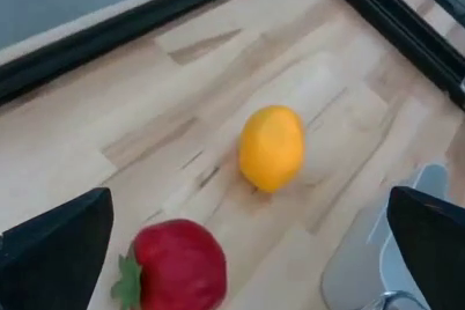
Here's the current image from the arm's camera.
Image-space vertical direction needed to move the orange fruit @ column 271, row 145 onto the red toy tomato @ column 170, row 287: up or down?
down
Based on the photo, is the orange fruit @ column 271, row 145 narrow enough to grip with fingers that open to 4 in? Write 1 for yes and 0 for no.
1
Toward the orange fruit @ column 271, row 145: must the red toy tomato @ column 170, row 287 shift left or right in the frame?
right
